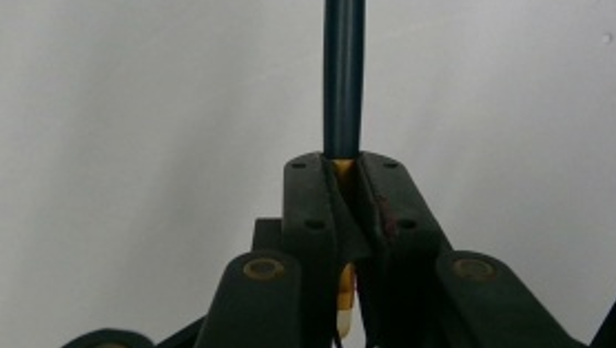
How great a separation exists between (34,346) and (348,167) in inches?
6.40

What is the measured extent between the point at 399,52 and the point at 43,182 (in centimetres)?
14.1

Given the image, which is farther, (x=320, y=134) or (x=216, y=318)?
(x=320, y=134)

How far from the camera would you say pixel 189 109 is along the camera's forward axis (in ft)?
0.57

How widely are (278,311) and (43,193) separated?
0.15 m

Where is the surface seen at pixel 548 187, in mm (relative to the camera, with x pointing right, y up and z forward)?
(92, -5, 187)

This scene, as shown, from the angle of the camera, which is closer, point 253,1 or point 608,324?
point 253,1

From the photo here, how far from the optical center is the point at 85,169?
17.8 centimetres

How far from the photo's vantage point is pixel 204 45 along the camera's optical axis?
6.71 inches

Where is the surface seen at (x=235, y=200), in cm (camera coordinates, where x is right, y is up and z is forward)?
(-2.8, -1.0, 18.3)

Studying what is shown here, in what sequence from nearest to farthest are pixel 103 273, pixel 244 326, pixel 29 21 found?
pixel 244 326 < pixel 29 21 < pixel 103 273

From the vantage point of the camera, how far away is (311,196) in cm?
9.1

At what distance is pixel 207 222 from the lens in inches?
7.24

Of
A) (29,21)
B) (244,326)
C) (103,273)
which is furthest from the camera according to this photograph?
(103,273)

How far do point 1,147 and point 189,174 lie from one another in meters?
0.07

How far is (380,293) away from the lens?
0.08 meters

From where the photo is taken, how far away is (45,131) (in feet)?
0.57

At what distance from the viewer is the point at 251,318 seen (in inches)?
2.48

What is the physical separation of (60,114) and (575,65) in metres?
0.19

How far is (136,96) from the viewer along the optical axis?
17.3 cm

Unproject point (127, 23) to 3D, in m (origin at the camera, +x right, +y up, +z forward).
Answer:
(-0.064, 0.053, 0.167)

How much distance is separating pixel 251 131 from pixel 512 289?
123 mm

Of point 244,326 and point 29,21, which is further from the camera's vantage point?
point 29,21
